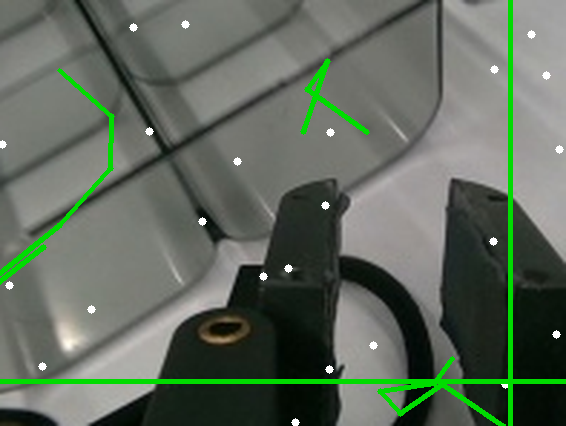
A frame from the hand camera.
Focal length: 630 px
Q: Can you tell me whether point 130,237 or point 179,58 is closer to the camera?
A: point 130,237
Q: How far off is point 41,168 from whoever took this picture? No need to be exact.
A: 0.18 m
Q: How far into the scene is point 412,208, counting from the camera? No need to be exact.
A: 0.14 m
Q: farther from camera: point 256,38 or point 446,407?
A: point 256,38
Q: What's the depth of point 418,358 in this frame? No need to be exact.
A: 0.12 m
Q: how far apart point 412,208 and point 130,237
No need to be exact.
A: 0.06 m
